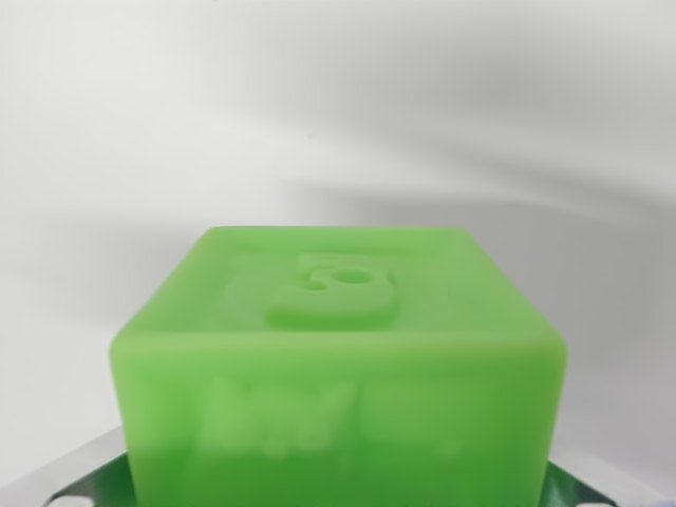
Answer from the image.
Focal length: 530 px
- the point at (258,130) depth: 17.1 centimetres.
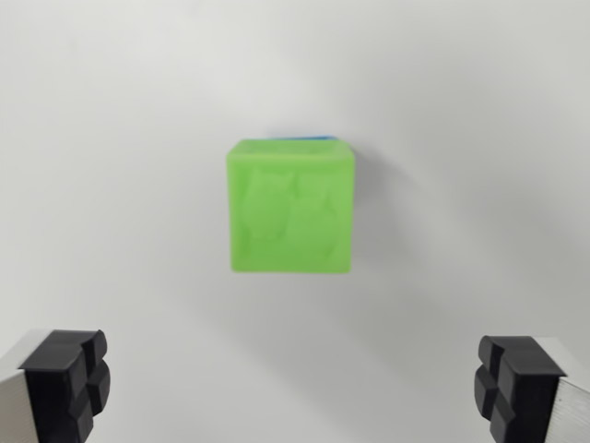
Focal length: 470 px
- the point at (442,25) depth: 27.9 centimetres.
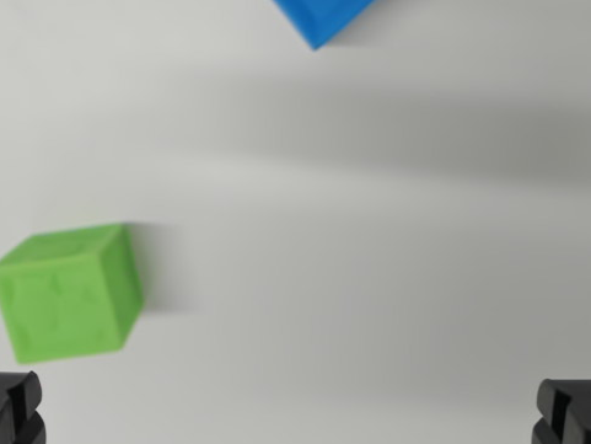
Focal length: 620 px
- the point at (536,226) depth: 35.4 centimetres.
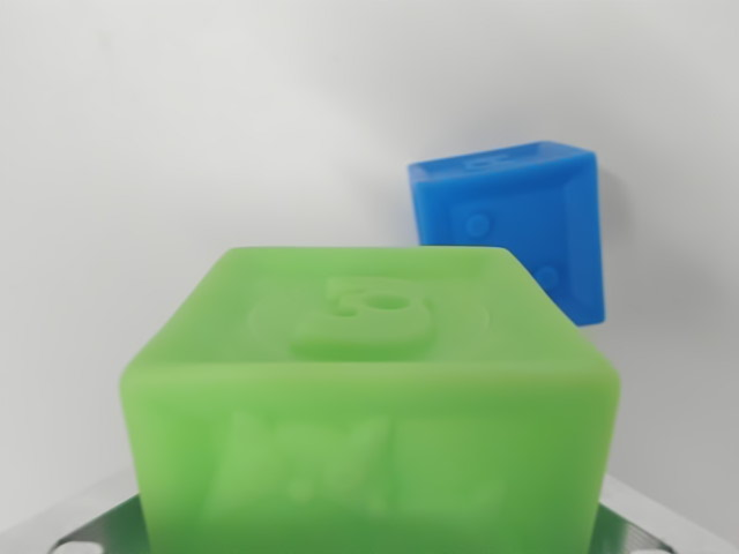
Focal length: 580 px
- the point at (206,425) depth: 7.4 centimetres.
